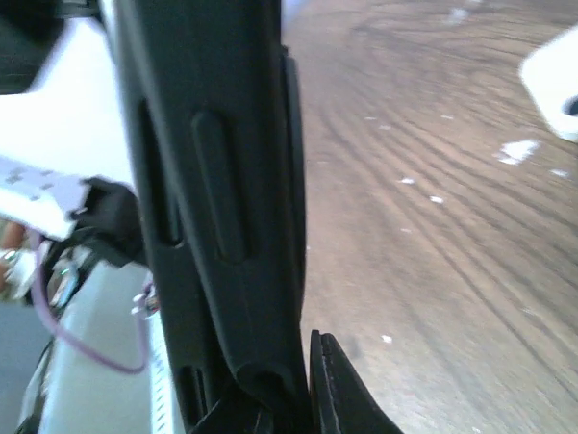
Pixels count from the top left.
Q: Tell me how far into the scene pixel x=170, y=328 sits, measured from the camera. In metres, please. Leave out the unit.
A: 0.059
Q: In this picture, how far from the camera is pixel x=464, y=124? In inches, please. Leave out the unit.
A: 10.8
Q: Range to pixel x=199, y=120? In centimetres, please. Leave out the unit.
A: 4.1
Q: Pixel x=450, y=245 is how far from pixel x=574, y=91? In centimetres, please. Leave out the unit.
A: 11.1
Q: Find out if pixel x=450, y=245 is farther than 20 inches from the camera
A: no
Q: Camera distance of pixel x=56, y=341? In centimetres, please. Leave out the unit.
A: 83.7
